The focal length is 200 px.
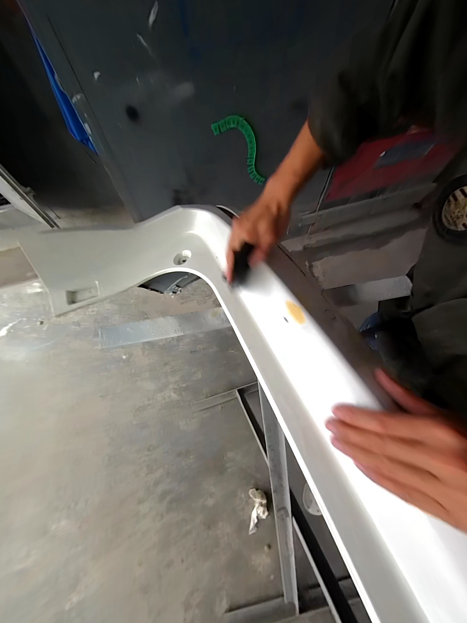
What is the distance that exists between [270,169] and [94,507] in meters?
2.14

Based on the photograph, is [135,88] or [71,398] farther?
[71,398]

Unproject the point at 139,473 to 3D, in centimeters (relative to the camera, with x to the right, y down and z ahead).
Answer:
(-50.3, 86.9, 105.4)

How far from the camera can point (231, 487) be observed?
1.03 m

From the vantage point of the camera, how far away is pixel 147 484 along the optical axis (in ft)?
3.38

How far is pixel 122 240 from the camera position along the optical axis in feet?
1.54

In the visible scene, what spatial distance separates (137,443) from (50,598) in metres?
0.60

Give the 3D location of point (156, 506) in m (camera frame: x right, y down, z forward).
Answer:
(-0.391, 0.983, 0.994)

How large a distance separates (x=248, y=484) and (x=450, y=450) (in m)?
1.19

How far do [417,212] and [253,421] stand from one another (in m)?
2.24

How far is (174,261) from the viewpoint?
1.592 feet

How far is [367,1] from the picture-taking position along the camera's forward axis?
30.51 inches

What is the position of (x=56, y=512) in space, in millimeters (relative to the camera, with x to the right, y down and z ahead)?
(-884, 1003, 982)

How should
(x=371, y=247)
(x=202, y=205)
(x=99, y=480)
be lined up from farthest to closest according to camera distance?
(x=371, y=247) > (x=99, y=480) > (x=202, y=205)

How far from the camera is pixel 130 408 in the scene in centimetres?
120.9

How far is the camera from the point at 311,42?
0.81m

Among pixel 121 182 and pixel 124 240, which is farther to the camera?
pixel 121 182

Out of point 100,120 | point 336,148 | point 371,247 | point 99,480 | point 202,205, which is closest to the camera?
point 336,148

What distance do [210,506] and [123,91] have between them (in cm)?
187.2

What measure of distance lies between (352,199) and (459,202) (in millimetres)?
1710

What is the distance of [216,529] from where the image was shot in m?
0.96

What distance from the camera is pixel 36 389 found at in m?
1.28
